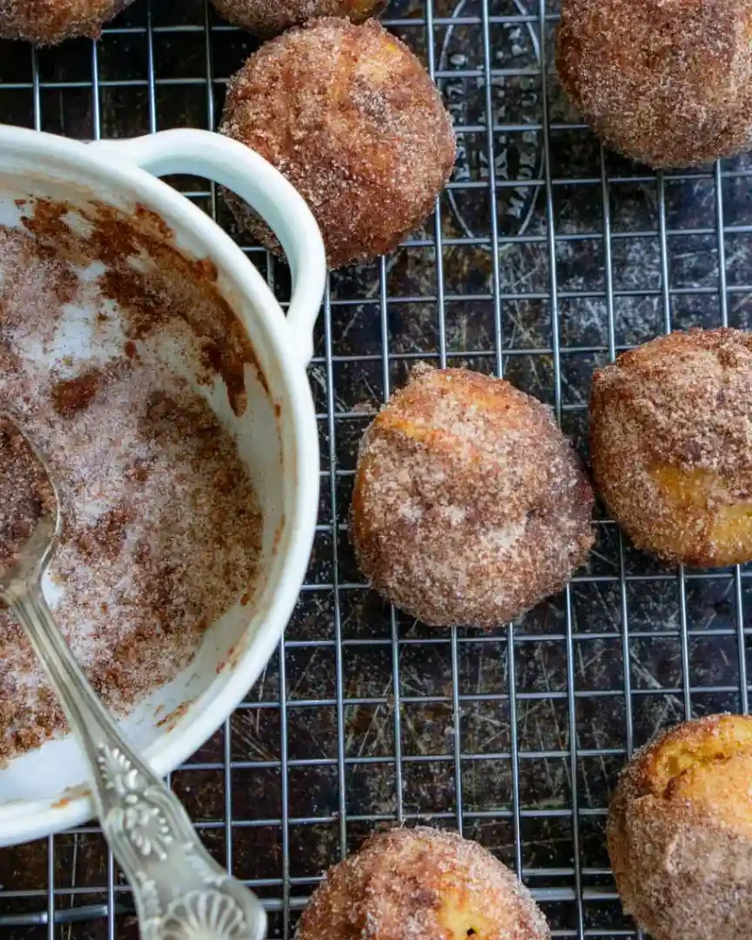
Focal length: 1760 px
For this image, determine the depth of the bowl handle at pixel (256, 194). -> 12.5 inches
